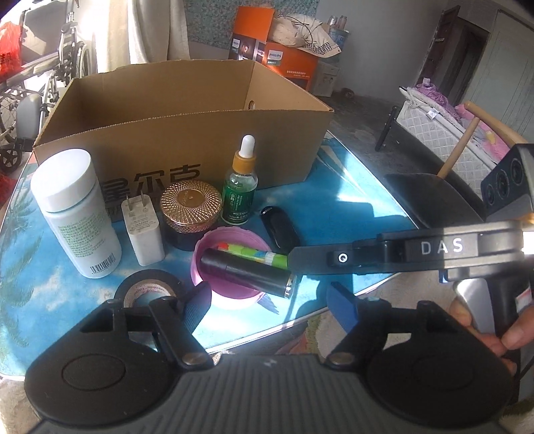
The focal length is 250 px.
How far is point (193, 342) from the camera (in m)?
0.07
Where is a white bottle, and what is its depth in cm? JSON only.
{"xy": [73, 214], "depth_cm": 13.6}
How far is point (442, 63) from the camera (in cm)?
259.1
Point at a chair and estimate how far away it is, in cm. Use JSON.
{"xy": [434, 200], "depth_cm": 55.8}
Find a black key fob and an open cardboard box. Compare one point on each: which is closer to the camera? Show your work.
Black key fob: at (279, 230), depth ~ 26.9 cm
Open cardboard box: at (187, 134), depth ~ 20.9 cm
Comparison: 20.9 < 26.9
Closer: open cardboard box
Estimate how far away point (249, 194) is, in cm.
24.7
